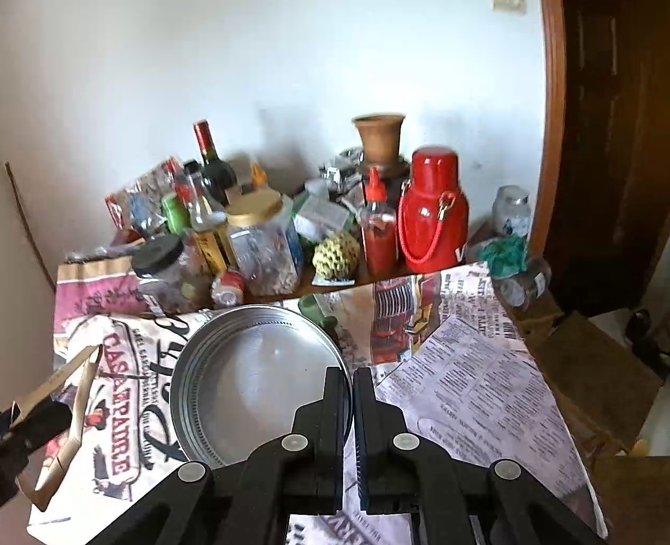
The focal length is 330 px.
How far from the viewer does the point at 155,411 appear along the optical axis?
38.2 centimetres

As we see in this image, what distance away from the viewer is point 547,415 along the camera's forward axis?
0.286m

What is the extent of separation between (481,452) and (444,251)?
0.273 m

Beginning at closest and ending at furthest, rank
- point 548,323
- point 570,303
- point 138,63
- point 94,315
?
point 94,315 < point 138,63 < point 548,323 < point 570,303

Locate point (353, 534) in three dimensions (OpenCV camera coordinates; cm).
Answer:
(1.6, 24.7, 23.5)

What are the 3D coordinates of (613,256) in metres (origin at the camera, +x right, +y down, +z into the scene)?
(1.425, -0.120, 1.220)

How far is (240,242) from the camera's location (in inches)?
19.11

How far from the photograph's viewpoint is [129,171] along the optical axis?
682 millimetres

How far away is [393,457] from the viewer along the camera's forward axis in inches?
2.87

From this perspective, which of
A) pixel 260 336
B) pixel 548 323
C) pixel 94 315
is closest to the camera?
pixel 260 336

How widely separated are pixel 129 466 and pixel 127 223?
0.618 metres

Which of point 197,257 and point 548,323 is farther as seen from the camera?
point 548,323

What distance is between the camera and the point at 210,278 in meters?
0.564

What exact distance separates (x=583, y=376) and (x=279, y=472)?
0.792 meters

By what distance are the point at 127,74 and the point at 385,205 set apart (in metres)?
0.664

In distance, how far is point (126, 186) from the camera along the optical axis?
0.702m

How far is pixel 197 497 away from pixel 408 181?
18.63 inches

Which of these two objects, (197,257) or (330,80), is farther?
(330,80)

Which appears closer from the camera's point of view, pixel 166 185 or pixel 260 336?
pixel 260 336

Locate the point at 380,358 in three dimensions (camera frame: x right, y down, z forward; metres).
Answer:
(0.058, 0.109, 0.404)

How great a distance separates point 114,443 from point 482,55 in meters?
1.016

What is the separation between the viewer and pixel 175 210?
0.609 meters

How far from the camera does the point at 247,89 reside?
612 millimetres
